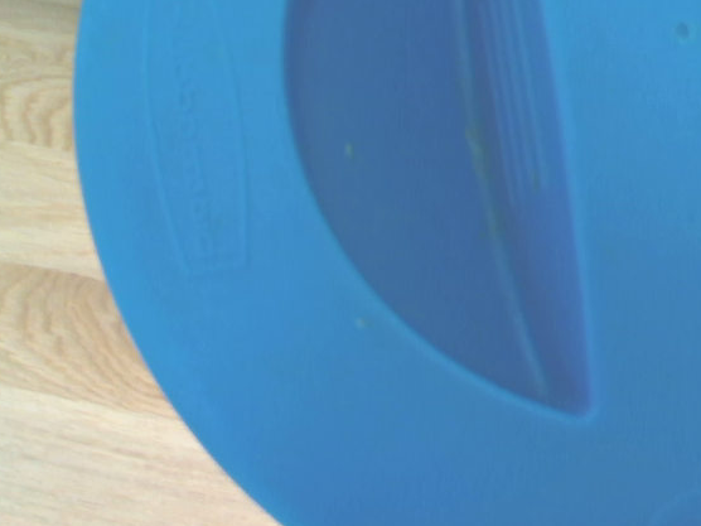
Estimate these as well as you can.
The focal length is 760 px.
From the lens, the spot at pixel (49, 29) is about 29.1 cm away.
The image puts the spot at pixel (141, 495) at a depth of 28.4 cm.
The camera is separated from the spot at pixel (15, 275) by 28.7 cm.
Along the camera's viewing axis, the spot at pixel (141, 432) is 28.6 cm out.
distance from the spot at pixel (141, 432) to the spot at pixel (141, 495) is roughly 2.3 cm
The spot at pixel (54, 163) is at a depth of 28.8 cm.
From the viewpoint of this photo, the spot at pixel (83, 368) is 28.6 cm away.
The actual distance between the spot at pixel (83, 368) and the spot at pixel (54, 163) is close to 7.8 cm.
